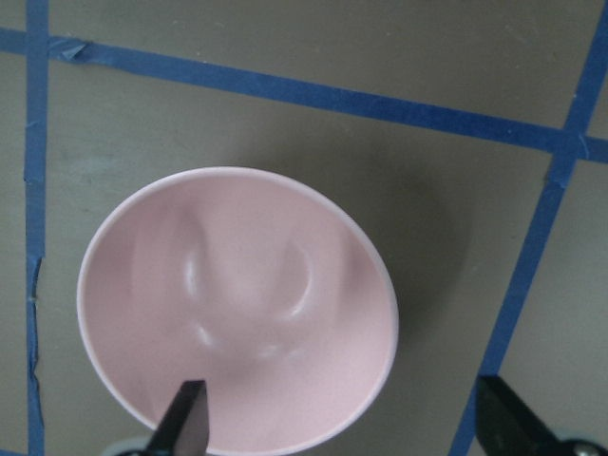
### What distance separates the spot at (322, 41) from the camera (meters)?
It's roughly 0.183 meters from the lens.

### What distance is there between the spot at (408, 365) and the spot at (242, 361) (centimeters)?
8.4 centimeters or so.

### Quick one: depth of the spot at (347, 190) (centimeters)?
20.1 centimeters or so.

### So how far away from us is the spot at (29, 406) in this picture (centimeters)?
I'd estimate 25.0 centimeters.

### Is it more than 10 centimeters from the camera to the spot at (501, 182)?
yes

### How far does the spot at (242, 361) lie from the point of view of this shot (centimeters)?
The camera is 21.7 centimeters from the spot at (242, 361).

